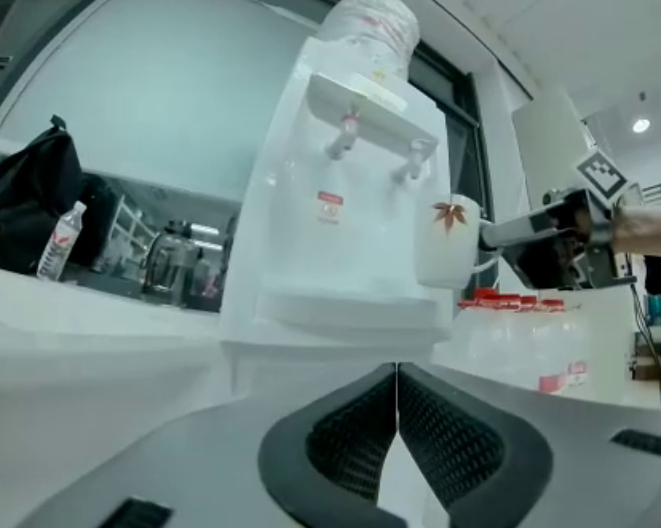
> what is distance of the spot at (269,47) to the camera
(in cm) Tell me briefly.
It's roughly 100.8 centimetres from the lens.
> Which of the spot at (518,118) and the spot at (376,334) is the camera farther from? Tell me briefly.
It would be the spot at (518,118).
> Judging by depth only, is the spot at (219,90) nearer to the viewer than the spot at (433,273)?
no
> Judging from the image, how far is the spot at (269,47) from the spot at (514,302) in cm? Tell me briefly.
That's roughly 156.8 centimetres.
> Okay, the spot at (471,233) versus the spot at (514,302): which one's closer to the camera? Tell me briefly.
That's the spot at (471,233).
> What is the distance between the spot at (376,334) and the spot at (518,118), measured point to point in cm? Tell me briefly.
185.6 centimetres
